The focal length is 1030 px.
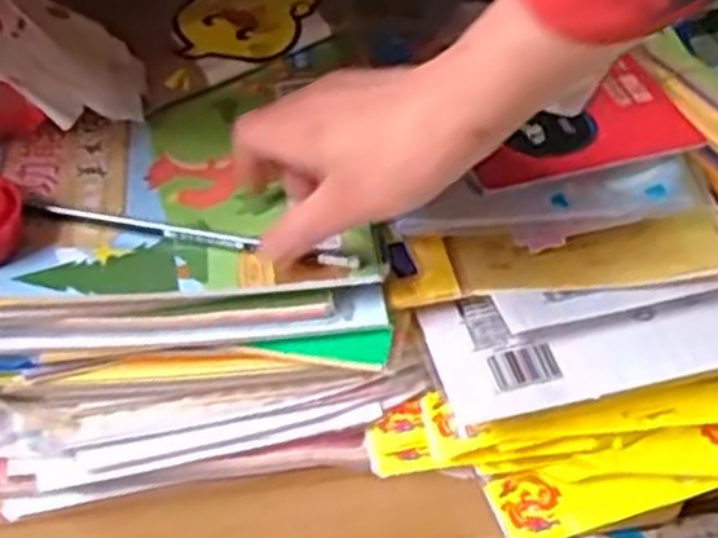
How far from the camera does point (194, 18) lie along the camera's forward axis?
0.62m

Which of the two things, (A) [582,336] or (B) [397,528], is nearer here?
(A) [582,336]

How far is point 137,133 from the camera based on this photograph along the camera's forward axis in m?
0.56

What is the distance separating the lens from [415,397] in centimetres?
55.5

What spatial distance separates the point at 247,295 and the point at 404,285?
82 mm

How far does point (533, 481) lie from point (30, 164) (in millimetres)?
314

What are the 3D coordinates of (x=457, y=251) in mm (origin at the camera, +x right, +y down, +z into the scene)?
(51, -9, 536)

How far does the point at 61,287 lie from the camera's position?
1.567ft

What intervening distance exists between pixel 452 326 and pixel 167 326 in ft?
0.48

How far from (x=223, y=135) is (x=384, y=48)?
0.13 metres

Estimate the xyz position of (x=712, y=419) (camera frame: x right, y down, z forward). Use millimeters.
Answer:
(184, 79, 544)

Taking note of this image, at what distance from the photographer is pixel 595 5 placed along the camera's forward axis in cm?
34.1

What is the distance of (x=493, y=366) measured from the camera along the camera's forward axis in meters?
0.52

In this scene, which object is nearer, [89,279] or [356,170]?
[356,170]

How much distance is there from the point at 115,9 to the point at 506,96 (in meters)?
0.32

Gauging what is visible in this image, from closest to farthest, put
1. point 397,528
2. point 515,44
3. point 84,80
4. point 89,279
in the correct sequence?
point 515,44, point 89,279, point 84,80, point 397,528

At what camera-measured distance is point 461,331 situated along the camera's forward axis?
0.53 m

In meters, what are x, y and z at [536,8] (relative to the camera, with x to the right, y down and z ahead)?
(0.061, -0.090, 0.357)

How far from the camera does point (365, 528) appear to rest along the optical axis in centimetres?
64.6

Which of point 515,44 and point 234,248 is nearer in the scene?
point 515,44

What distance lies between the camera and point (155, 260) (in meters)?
0.50

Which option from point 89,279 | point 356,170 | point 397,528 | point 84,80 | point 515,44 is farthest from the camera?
point 397,528
